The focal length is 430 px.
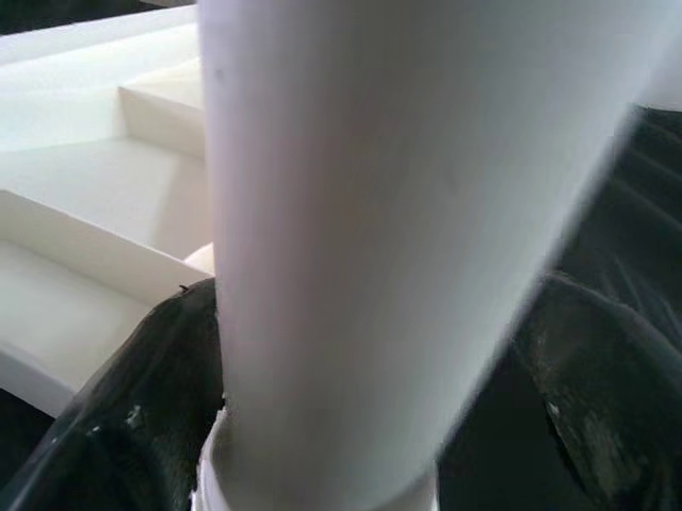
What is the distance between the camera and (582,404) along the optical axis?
68 mm

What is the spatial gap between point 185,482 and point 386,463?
31 millimetres

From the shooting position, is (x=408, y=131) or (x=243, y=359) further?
(x=243, y=359)

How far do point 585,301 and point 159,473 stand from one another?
0.240 ft

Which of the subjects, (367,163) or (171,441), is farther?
(171,441)

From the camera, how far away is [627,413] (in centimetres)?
6.2

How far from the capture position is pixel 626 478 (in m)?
0.061

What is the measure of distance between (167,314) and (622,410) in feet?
0.237

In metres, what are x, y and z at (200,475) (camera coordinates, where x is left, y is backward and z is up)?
(0.024, -0.072, -0.038)

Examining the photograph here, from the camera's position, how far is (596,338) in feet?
0.224

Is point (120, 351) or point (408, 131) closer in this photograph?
point (408, 131)

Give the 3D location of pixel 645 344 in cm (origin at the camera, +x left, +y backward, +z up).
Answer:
(-4.5, -6.3, -1.4)

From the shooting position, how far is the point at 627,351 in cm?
6.3

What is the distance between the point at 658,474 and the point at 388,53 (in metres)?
0.064

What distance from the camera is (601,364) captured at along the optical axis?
0.218ft

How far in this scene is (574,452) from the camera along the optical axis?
7.0 cm

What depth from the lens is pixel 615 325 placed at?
0.219 feet

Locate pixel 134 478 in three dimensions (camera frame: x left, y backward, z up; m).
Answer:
(0.029, -0.059, -0.032)

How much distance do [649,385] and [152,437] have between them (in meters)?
0.070

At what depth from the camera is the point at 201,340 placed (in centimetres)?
7.1
